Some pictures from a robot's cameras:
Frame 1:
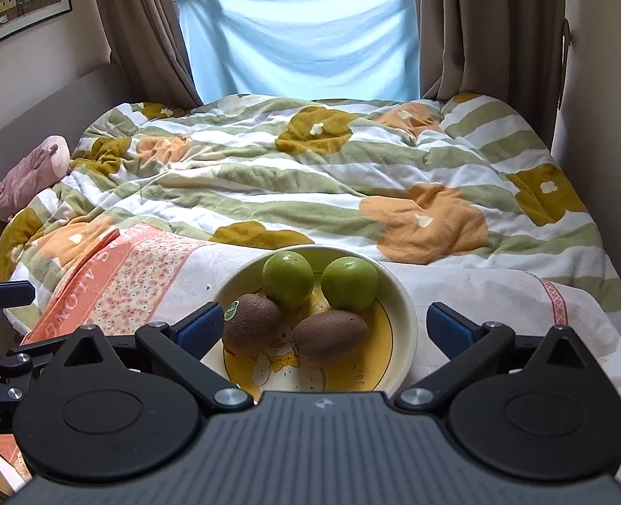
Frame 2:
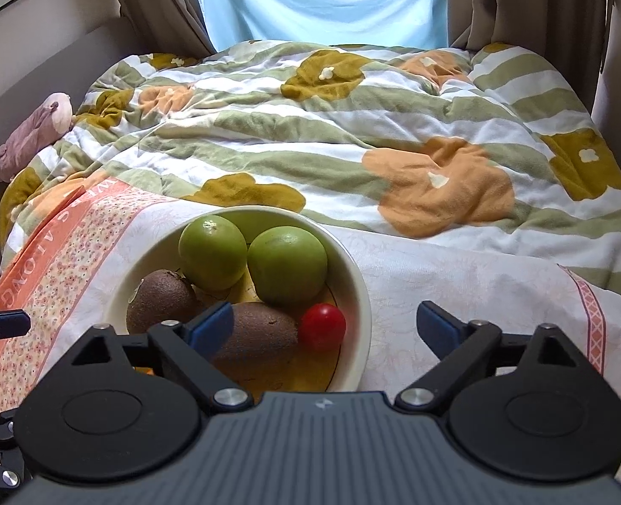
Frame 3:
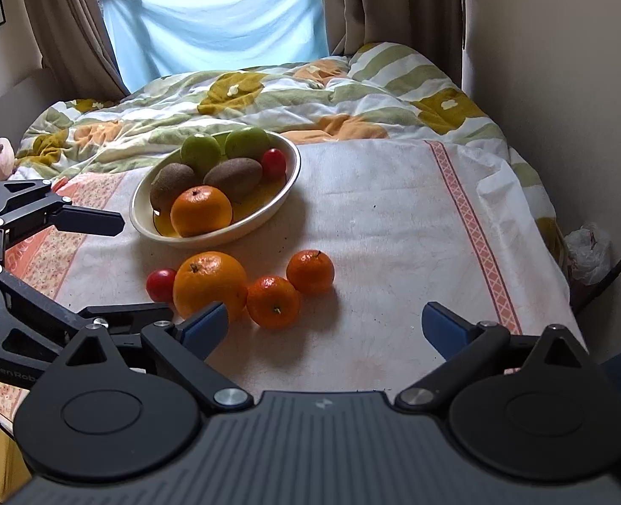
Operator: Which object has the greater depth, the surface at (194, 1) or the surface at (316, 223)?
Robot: The surface at (194, 1)
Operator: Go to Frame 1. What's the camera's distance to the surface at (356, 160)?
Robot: About 79.2 centimeters
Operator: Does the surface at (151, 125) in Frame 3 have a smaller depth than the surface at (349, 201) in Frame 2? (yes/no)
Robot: No
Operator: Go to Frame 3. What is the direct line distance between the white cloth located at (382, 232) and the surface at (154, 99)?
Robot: About 127.7 centimeters
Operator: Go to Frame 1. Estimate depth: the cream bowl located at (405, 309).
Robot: About 27.3 centimeters
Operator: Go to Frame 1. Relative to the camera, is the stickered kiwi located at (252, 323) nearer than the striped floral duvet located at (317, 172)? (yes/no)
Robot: Yes
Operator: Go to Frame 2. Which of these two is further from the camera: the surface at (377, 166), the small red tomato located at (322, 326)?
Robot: The surface at (377, 166)
